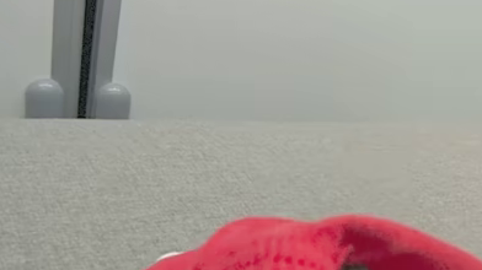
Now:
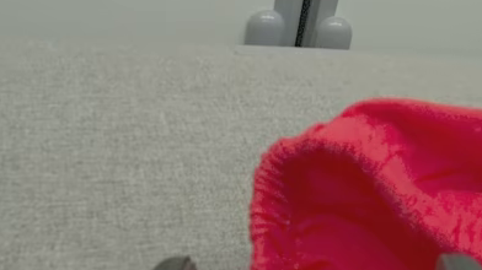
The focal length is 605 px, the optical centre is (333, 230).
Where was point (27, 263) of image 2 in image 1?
out of view
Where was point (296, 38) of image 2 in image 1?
[78, 103]
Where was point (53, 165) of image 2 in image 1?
out of view
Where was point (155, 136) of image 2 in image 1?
out of view
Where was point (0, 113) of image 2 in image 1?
out of view
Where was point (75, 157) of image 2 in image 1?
out of view
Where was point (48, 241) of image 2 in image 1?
out of view
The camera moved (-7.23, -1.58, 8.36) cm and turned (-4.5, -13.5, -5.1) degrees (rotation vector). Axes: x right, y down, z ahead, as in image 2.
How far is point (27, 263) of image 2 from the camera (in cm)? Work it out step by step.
Same point in image 1: out of view, so can't triangulate
Depth by eye ≈ 16.3 cm
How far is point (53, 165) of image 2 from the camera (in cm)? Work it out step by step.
Same point in image 1: out of view, so can't triangulate
Depth by eye ≈ 19.6 cm
